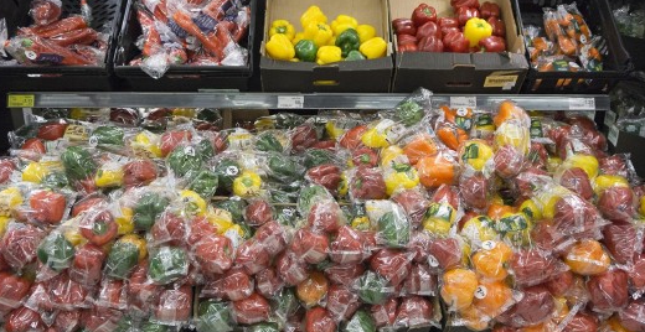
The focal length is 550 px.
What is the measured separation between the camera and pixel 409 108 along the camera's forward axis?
7.01ft

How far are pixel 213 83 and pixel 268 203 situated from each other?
59cm

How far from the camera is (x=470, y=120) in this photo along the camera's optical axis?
225 cm

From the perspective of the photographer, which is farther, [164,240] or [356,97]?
[356,97]

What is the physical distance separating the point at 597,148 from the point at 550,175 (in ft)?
1.43

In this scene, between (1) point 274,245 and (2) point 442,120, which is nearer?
(1) point 274,245

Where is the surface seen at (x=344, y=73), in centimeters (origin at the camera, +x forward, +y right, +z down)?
(216, 8, -36)

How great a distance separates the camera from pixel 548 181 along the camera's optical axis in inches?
75.7

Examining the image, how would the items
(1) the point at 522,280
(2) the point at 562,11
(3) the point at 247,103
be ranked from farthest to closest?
(2) the point at 562,11 → (3) the point at 247,103 → (1) the point at 522,280

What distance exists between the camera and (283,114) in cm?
267

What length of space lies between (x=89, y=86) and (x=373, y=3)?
4.59 ft

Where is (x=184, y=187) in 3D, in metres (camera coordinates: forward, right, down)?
(1.98, -0.50, 0.08)

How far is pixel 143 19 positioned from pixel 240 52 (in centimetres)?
47

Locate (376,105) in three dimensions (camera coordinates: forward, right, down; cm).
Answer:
(223, 22, -24)

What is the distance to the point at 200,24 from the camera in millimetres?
2425

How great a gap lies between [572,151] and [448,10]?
971 millimetres

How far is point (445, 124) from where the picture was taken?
2.21 m

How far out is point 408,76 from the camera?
2.20 metres

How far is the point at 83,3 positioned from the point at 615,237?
2453 mm

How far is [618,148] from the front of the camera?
2546 mm

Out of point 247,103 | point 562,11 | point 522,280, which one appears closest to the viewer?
point 522,280

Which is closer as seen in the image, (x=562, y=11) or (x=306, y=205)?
(x=306, y=205)

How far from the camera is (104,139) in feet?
7.25
